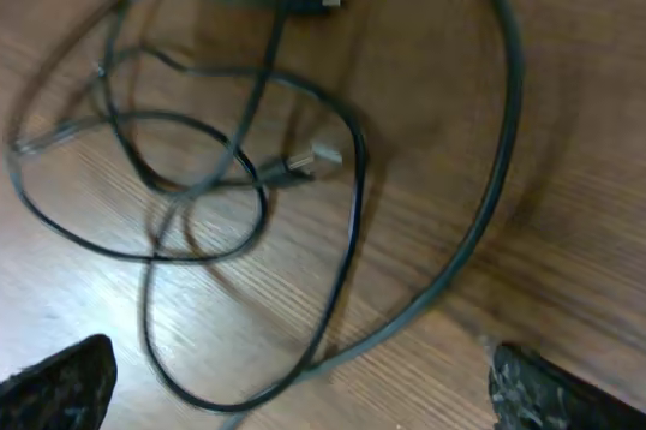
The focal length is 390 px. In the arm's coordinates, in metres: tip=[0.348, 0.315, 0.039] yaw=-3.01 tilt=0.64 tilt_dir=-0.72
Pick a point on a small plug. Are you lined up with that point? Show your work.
Small plug: pixel (312, 156)
Where the gripper would land if lowered straight down: (367, 317)
Offset right in the image ≈ -0.021 m
Offset up in the image ≈ 0.059 m
Image right, in the arm's axes = (cos(yaw), sin(yaw)) = (cos(-3.01), sin(-3.01)) = (-0.991, -0.131)
Image up, in the arm's axes = (-sin(yaw), cos(yaw)) = (0.131, -0.991)
Move = offset right × image right + offset up × image up = -0.021 × (-0.991, -0.131) + 0.059 × (0.131, -0.991) = (0.029, -0.056) m
Goal = tip + move = (0.348, 0.315) + (0.029, -0.056) = (0.377, 0.259) m
Length of the move = √(0.029² + (-0.056)²) = 0.063 m
Lined up (within 0.02 m)? 0.063 ≥ 0.02, so no
